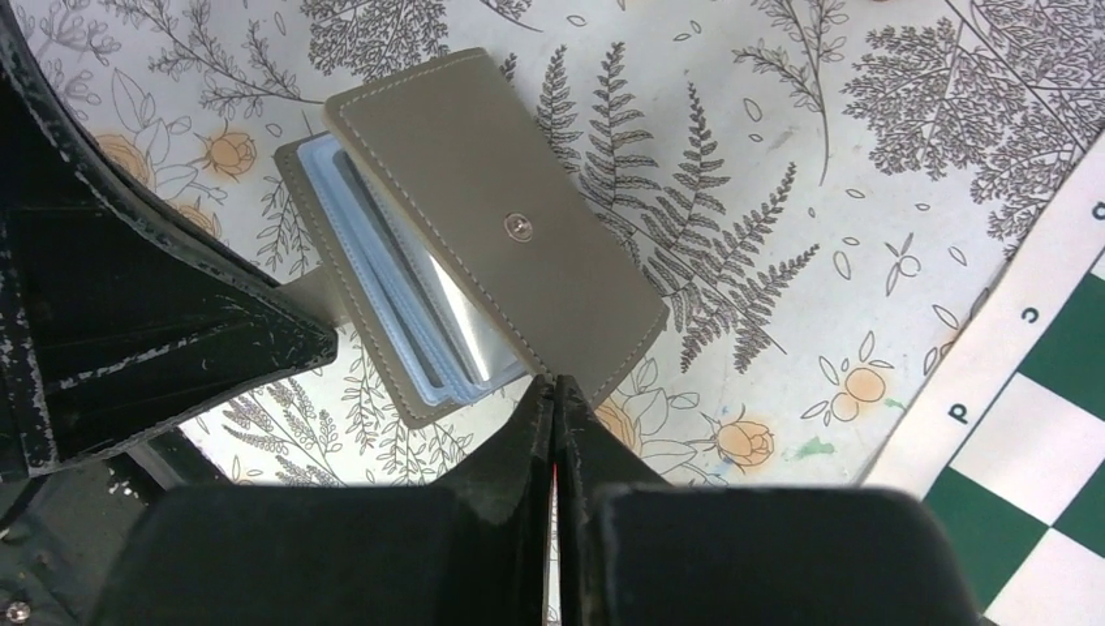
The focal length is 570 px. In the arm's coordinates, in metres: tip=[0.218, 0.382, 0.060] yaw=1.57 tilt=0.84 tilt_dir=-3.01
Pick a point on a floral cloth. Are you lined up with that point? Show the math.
Floral cloth: at (818, 150)
Where the gripper would land, going straight down: (579, 363)
Error right in the image ~ 0.080 m
Error up in the image ~ 0.071 m
Image right, in the arm's axes = (cos(yaw), sin(yaw)) = (cos(1.57), sin(1.57)) = (0.001, 1.000)
Image up, in the arm's axes = (-sin(yaw), cos(yaw)) = (-1.000, 0.001)
Move = error right * image right + error up * image up = 0.080 * (0.001, 1.000) + 0.071 * (-1.000, 0.001) = (-0.071, 0.080) m
Target = tip + move = (0.218, 0.382) + (-0.071, 0.080) = (0.147, 0.462) m
Length of the move = sqrt((-0.071)**2 + 0.080**2) = 0.107 m
Lined up (within 0.02 m)? 0.107 >= 0.02, so no
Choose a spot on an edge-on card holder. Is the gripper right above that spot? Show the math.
Edge-on card holder: at (481, 279)
Where the gripper would land, going straight down: (579, 363)
Error right in the image ~ -0.019 m
Error up in the image ~ 0.029 m
Image right, in the arm's axes = (cos(yaw), sin(yaw)) = (cos(1.57), sin(1.57)) = (0.001, 1.000)
Image up, in the arm's axes = (-sin(yaw), cos(yaw)) = (-1.000, 0.001)
Move = error right * image right + error up * image up = -0.019 * (0.001, 1.000) + 0.029 * (-1.000, 0.001) = (-0.029, -0.019) m
Target = tip + move = (0.218, 0.382) + (-0.029, -0.019) = (0.189, 0.363) m
Length of the move = sqrt((-0.029)**2 + (-0.019)**2) = 0.035 m
Lined up (within 0.02 m)? 0.035 >= 0.02, so no
